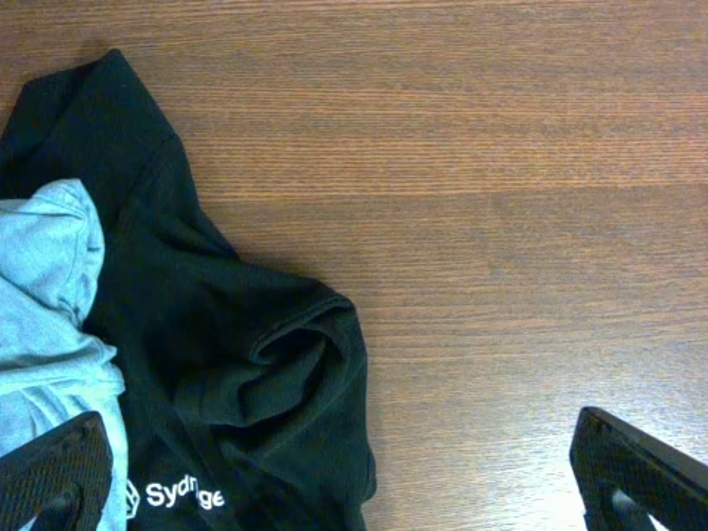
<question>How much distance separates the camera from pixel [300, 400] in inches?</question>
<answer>9.9 inches.</answer>
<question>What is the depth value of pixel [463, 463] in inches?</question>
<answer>11.8 inches.</answer>
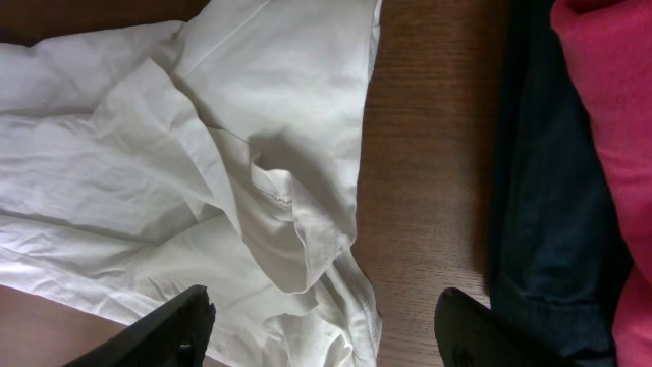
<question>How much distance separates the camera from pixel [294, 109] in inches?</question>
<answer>7.0 inches.</answer>
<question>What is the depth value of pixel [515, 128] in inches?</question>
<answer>6.2 inches.</answer>
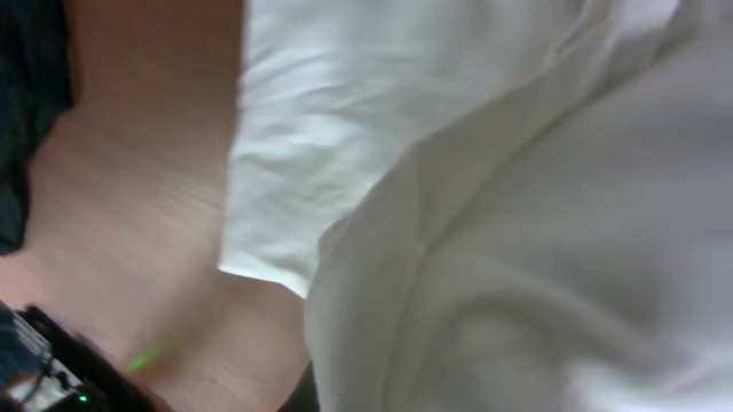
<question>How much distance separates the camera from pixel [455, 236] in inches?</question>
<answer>7.8 inches.</answer>
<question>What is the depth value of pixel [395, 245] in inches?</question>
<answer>8.0 inches.</answer>
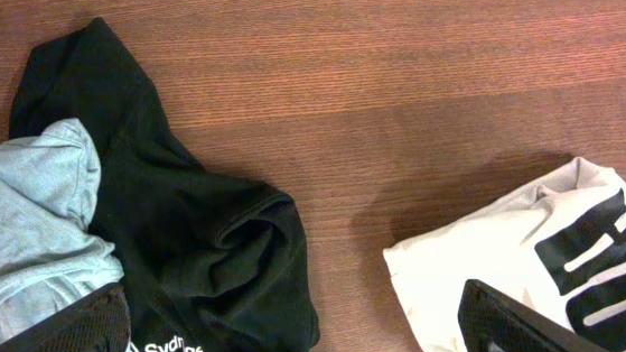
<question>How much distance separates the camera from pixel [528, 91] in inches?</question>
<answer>12.6 inches.</answer>
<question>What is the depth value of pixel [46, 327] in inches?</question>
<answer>2.6 inches.</answer>
